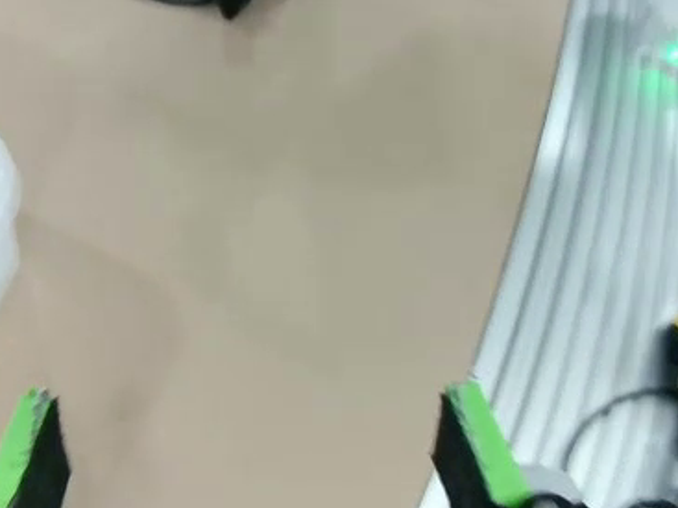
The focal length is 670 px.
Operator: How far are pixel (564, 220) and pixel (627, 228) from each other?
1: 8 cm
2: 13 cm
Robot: 1
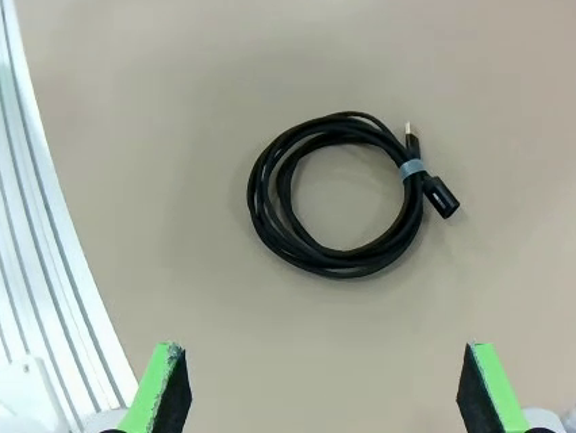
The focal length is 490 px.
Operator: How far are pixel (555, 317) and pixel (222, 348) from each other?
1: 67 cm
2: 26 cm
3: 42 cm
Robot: 2
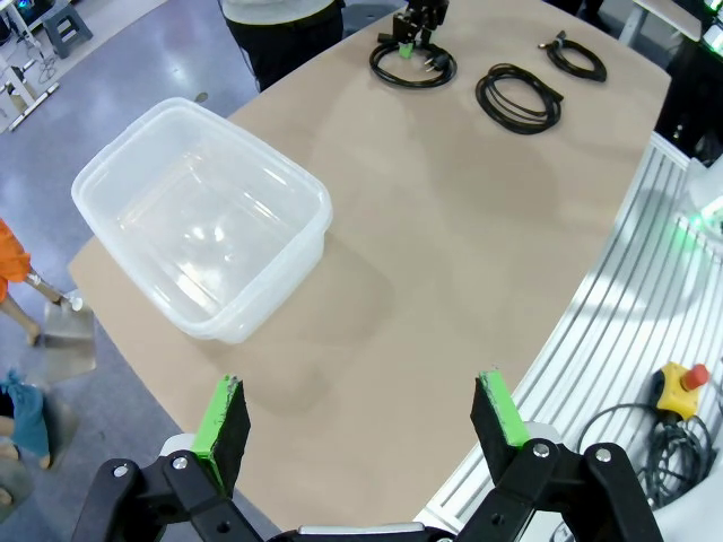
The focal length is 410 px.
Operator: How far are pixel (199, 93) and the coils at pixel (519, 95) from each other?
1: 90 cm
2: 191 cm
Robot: 2
